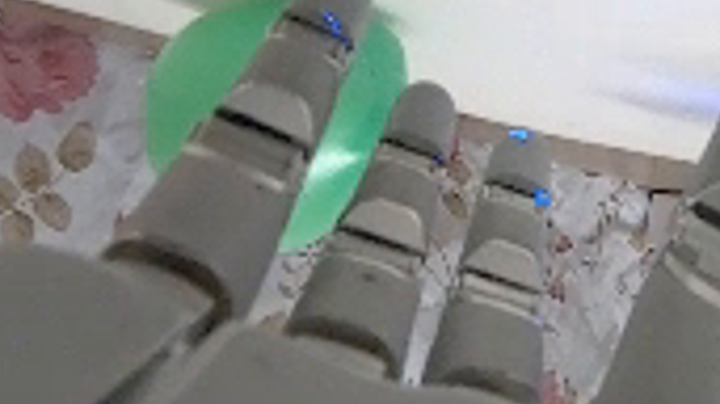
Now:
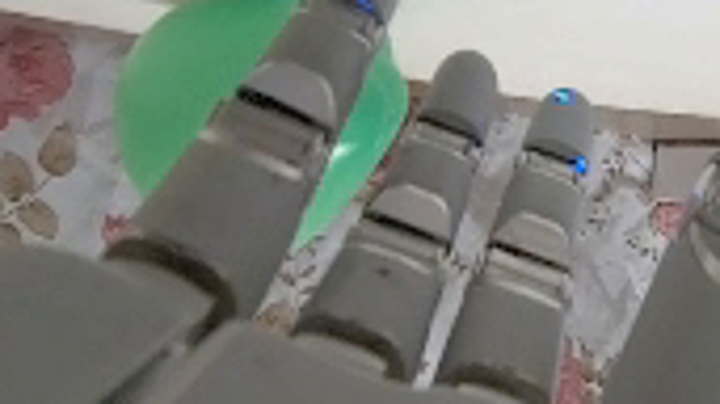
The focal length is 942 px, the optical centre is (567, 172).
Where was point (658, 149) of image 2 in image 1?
[652, 197]
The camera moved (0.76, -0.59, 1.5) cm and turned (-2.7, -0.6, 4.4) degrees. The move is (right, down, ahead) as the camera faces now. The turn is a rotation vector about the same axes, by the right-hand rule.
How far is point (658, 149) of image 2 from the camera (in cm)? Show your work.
Same point in image 1: (652, 197)
Lens distortion: small
With the camera's turn undone = (652, 197) rotated by (2.7, 0.6, -4.4) degrees = (662, 146)
Shift in x = 662 - 658 = 4 px, too small to triangulate
Estimated depth ~ 76.0 cm
